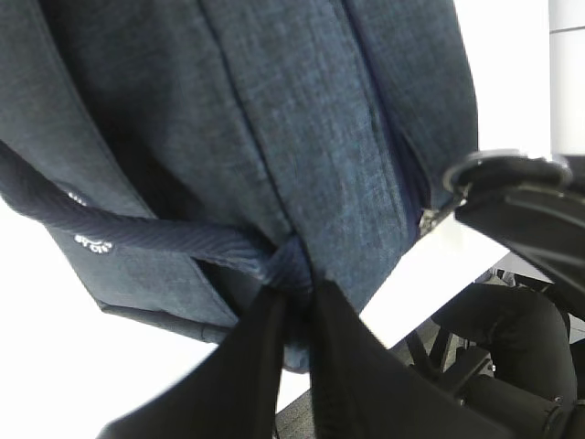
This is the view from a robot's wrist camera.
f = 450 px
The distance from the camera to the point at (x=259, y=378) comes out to 3 inches.
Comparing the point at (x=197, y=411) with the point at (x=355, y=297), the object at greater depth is the point at (x=355, y=297).
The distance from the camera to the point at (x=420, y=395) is 3 inches.
